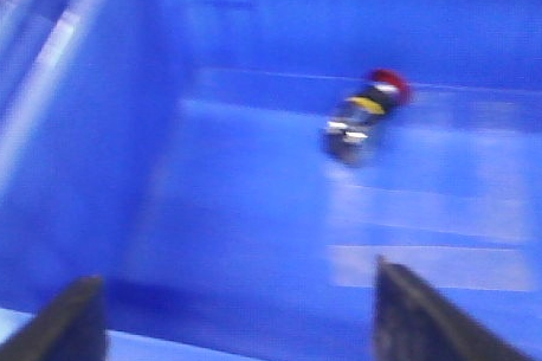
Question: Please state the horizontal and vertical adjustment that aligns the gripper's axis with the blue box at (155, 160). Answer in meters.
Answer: Shift 0.064 meters to the left and 0.100 meters down.

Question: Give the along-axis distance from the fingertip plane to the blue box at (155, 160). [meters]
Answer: The blue box at (155, 160) is 0.341 meters ahead.

